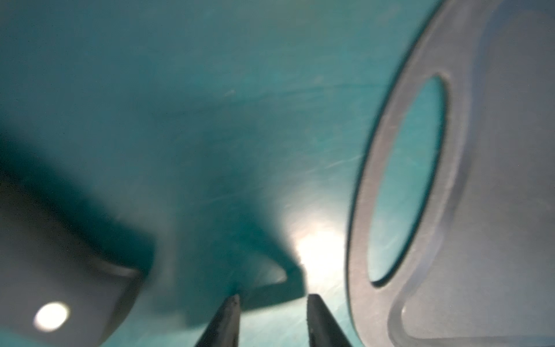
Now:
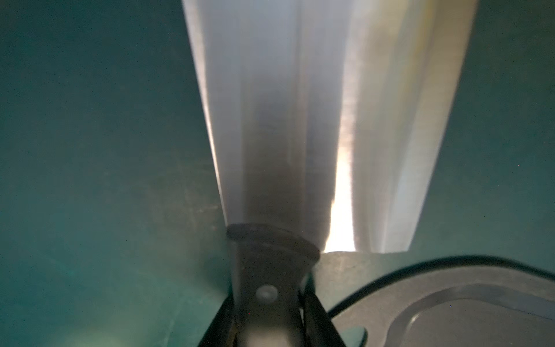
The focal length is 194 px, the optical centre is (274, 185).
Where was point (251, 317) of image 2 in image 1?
moved
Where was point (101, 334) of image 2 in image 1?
out of view
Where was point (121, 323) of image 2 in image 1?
out of view
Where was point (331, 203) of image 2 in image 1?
out of view
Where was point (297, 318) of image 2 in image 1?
moved
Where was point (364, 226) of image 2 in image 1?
out of view
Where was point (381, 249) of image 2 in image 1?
out of view
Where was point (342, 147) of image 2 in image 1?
out of view
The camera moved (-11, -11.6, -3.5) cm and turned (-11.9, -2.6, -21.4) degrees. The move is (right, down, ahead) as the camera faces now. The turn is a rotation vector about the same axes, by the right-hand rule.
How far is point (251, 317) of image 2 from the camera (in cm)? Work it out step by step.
Match in image 1: it moved, so can't triangulate
Depth by eye: about 7.4 cm
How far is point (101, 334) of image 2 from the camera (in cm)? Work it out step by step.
Match in image 1: out of view, so can't triangulate
Depth by eye: about 11.0 cm
